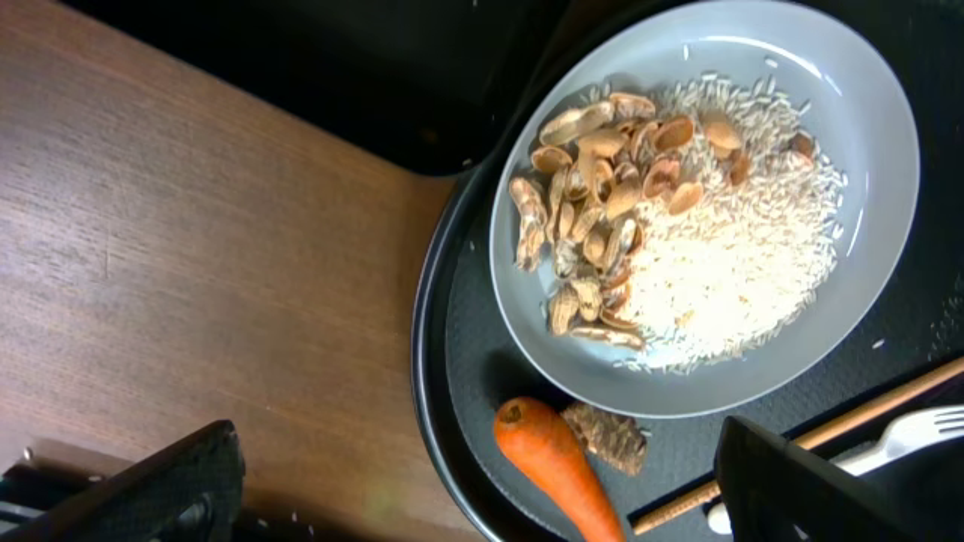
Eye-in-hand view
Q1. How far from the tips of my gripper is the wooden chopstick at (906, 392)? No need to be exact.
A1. 29 cm

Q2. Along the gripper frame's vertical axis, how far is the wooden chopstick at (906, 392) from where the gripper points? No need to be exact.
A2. 11 cm down

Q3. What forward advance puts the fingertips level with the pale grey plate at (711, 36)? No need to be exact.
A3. 15 cm

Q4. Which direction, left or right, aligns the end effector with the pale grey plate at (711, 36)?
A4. Right

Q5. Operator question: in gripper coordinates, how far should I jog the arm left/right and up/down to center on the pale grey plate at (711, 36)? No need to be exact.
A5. 9 cm right / 7 cm up

